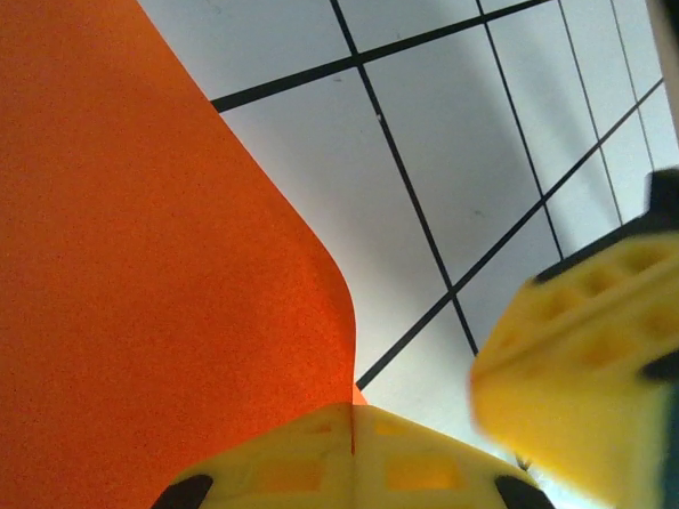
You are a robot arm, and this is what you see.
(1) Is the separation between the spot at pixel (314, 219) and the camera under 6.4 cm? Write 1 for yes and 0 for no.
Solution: 0
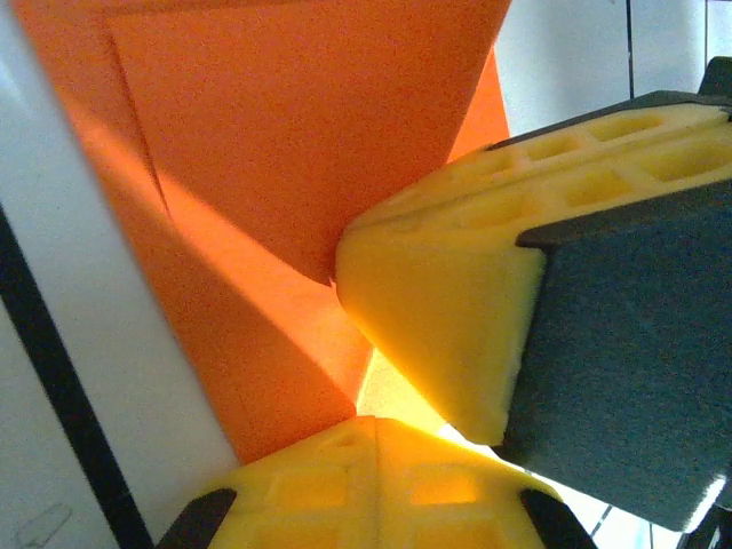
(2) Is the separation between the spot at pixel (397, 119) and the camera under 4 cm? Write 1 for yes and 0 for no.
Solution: 0
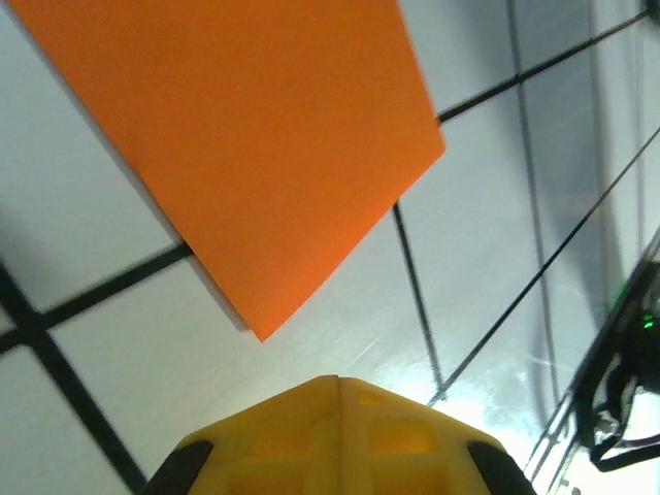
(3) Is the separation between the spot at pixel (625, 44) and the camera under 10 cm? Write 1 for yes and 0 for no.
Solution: 0
